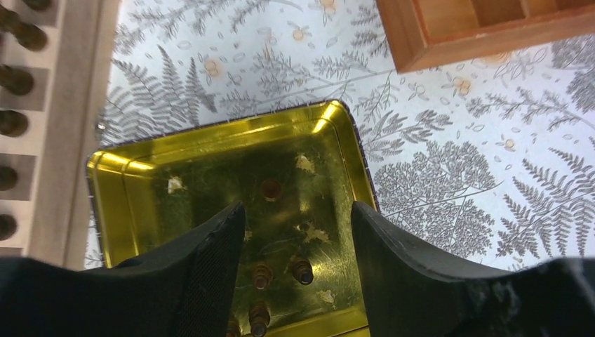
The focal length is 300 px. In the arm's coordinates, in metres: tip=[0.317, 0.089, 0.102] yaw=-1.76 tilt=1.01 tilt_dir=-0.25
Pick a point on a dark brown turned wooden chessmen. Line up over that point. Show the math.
Dark brown turned wooden chessmen: at (31, 38)
Going straight down, the gripper lands at: (289, 210)
Error right in the picture ~ -0.177 m
Error up in the picture ~ 0.116 m
Picture right, in the arm's axes = (cos(yaw), sin(yaw)) = (cos(-1.76), sin(-1.76)) = (-0.188, -0.982)
Picture up, in the arm's axes = (-sin(yaw), cos(yaw)) = (0.982, -0.188)
Move = error right * picture right + error up * picture up = -0.177 * (-0.188, -0.982) + 0.116 * (0.982, -0.188) = (0.147, 0.152) m
Goal = tip + move = (0.317, 0.089) + (0.147, 0.152) = (0.464, 0.241) m
Distance to move = sqrt(0.147**2 + 0.152**2) = 0.211 m
Lined up already (within 0.02 m)? 0.211 >= 0.02, so no
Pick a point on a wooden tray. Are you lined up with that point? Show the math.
Wooden tray: at (445, 36)
Going straight down, the gripper lands at: (289, 210)
Error right in the picture ~ 0.111 m
Error up in the picture ~ 0.124 m
Picture right, in the arm's axes = (cos(yaw), sin(yaw)) = (cos(-1.76), sin(-1.76)) = (-0.188, -0.982)
Picture up, in the arm's axes = (-sin(yaw), cos(yaw)) = (0.982, -0.188)
Move = error right * picture right + error up * picture up = 0.111 * (-0.188, -0.982) + 0.124 * (0.982, -0.188) = (0.101, -0.132) m
Goal = tip + move = (0.317, 0.089) + (0.101, -0.132) = (0.418, -0.043) m
Distance to move = sqrt(0.101**2 + (-0.132)**2) = 0.166 m
Lined up (within 0.02 m)? 0.166 >= 0.02, so no
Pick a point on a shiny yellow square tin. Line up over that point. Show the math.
Shiny yellow square tin: at (278, 161)
Going straight down, the gripper lands at: (289, 210)
Error right in the picture ~ -0.009 m
Error up in the picture ~ 0.038 m
Picture right, in the arm's axes = (cos(yaw), sin(yaw)) = (cos(-1.76), sin(-1.76)) = (-0.188, -0.982)
Picture up, in the arm's axes = (-sin(yaw), cos(yaw)) = (0.982, -0.188)
Move = error right * picture right + error up * picture up = -0.009 * (-0.188, -0.982) + 0.038 * (0.982, -0.188) = (0.039, 0.002) m
Goal = tip + move = (0.317, 0.089) + (0.039, 0.002) = (0.356, 0.091) m
Distance to move = sqrt(0.039**2 + 0.002**2) = 0.039 m
Lined up already (within 0.02 m)? 0.039 >= 0.02, so no
